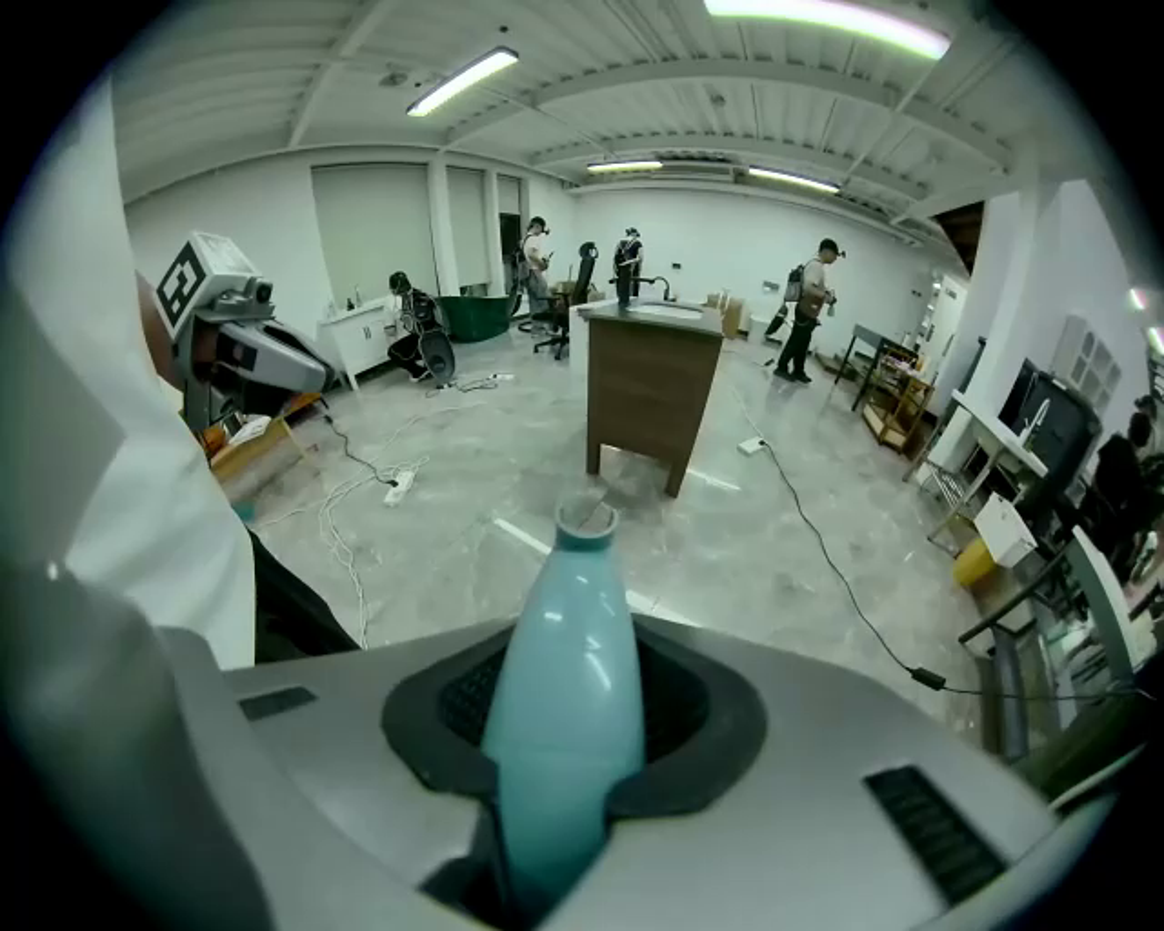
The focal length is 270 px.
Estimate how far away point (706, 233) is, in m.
3.555
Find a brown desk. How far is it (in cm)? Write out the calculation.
Pixel: (646, 393)
Endpoints: (587, 389), (706, 404)
Apparent size = √((706 − 587)² + (404 − 389)²) = 120 px
Physical size ≈ 45.9 cm
Distance from the camera = focal length × physical size ÷ apparent size = 270 × 45.9 ÷ 120 = 103.3 cm
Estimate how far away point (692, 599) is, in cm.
89.0
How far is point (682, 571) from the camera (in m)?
0.974
